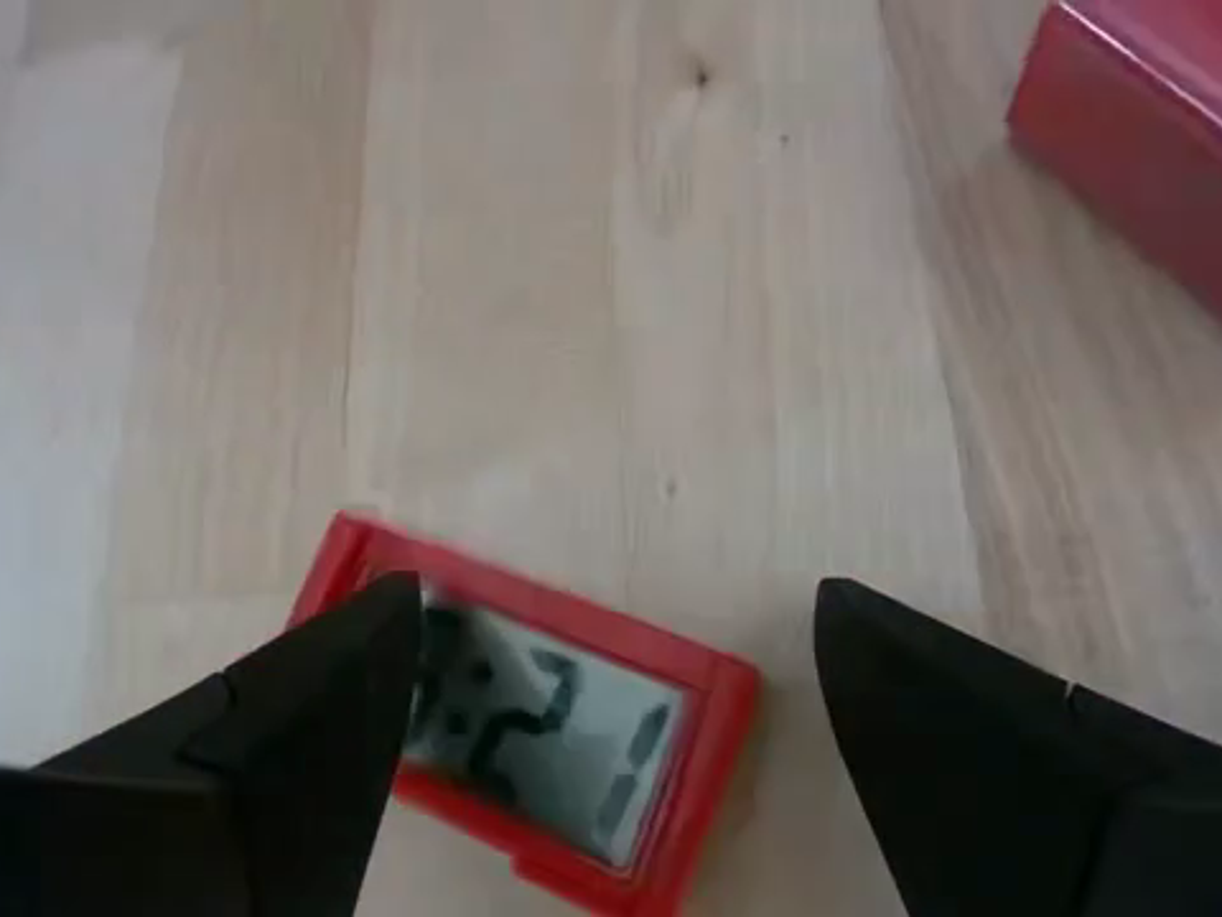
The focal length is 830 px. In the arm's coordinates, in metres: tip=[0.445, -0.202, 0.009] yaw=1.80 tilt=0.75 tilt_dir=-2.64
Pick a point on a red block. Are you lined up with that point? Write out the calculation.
Red block: pixel (1177, 110)
Where the gripper would land if lowered straight down: (615, 613)
Offset right in the image ≈ 0.073 m
Offset up in the image ≈ 0.054 m
Image right, in the arm's axes = (cos(yaw), sin(yaw)) = (cos(1.80), sin(1.80)) = (-0.227, 0.974)
Image up, in the arm's axes = (-sin(yaw), cos(yaw)) = (-0.974, -0.227)
Move = offset right * image right + offset up * image up = 0.073 * (-0.227, 0.974) + 0.054 * (-0.974, -0.227) = (-0.069, 0.059) m
Target = tip + move = (0.445, -0.202) + (-0.069, 0.059) = (0.376, -0.143) m
Distance to move = sqrt((-0.069)^2 + 0.059^2) = 0.091 m
Lined up (within 0.02 m)? 0.091 >= 0.02, so no
